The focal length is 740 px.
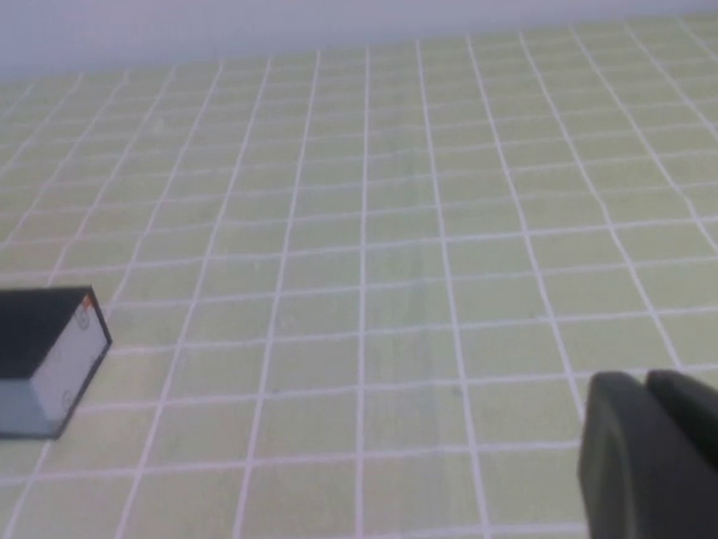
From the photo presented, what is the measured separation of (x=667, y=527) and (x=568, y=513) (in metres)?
0.239

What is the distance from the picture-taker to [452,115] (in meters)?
0.602

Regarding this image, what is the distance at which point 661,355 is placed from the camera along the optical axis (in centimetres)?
35.3

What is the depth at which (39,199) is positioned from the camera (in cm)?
56.9

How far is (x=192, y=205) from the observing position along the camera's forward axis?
533mm

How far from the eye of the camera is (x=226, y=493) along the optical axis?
31.8 centimetres

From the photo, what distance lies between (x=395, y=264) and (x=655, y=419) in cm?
34.9

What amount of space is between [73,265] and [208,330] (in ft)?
0.429

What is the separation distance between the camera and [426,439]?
0.328m

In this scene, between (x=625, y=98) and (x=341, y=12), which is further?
(x=341, y=12)

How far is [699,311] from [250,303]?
0.240 meters

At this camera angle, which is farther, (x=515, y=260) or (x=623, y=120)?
(x=623, y=120)

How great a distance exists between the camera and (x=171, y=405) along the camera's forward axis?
36.7 centimetres

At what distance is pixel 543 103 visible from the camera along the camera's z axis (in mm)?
598

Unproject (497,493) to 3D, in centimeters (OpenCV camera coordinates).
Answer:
(5.7, 9.1, 30.1)

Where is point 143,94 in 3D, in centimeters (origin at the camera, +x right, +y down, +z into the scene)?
(-20.7, -16.8, 72.4)

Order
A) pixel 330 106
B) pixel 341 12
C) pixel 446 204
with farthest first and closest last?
pixel 341 12, pixel 330 106, pixel 446 204

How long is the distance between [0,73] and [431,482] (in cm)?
71.2

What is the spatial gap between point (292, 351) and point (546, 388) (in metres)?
0.131

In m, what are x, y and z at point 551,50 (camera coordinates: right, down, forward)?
(0.176, -0.200, 0.690)

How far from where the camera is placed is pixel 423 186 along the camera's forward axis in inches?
20.25

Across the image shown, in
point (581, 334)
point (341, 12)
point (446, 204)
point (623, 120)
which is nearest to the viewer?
point (581, 334)

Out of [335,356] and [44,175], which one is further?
[44,175]
